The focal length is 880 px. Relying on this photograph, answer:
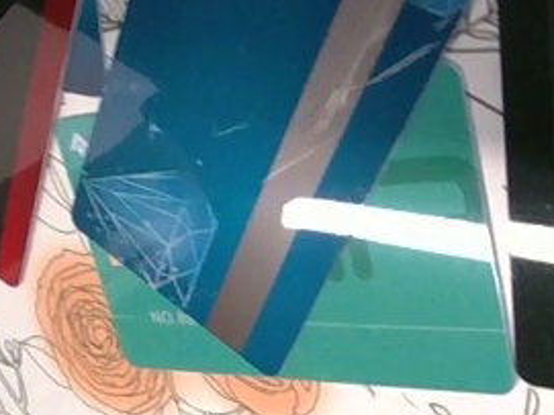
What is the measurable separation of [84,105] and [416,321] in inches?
2.92

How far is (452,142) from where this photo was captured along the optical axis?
129 millimetres

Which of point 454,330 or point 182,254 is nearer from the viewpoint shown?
point 454,330

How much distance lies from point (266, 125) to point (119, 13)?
0.034 meters

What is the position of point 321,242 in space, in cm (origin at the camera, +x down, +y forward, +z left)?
(0.6, 14.8, -0.8)

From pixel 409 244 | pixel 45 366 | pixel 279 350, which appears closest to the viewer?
pixel 409 244

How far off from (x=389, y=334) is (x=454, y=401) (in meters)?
0.015

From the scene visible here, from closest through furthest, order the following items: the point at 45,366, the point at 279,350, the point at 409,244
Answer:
the point at 409,244, the point at 279,350, the point at 45,366

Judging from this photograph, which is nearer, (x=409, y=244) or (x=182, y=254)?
(x=409, y=244)

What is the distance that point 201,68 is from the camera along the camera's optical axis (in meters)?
0.149

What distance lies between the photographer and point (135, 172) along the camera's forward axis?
16.5 centimetres

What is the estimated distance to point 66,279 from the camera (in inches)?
7.44

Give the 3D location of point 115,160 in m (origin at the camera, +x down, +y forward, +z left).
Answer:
(-0.009, 0.167, 0.031)

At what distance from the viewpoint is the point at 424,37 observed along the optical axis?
126mm

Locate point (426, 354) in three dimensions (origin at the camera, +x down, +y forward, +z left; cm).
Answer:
(2.4, 14.5, -2.5)

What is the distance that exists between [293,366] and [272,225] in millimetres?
28

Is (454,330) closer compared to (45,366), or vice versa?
(454,330)

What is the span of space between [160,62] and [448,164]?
54 millimetres

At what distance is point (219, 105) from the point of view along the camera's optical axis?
0.491 ft

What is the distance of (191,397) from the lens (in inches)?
7.12

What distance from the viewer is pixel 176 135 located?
157mm

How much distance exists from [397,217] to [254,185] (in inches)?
1.05

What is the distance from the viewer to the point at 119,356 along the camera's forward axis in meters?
0.189
